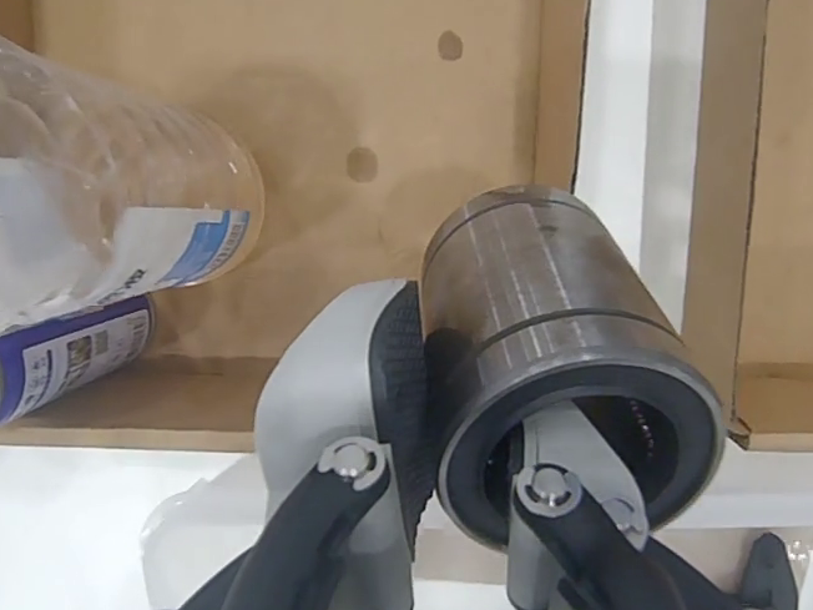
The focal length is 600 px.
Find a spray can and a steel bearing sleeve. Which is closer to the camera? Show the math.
Spray can: pixel (4, 371), depth ≈ 16.6 cm
Steel bearing sleeve: pixel (558, 347), depth ≈ 11.2 cm
Depths: 11.2 < 16.6
Closer to the camera: steel bearing sleeve
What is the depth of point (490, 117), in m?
0.238
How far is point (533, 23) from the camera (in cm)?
23.0
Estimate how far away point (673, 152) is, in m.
0.242
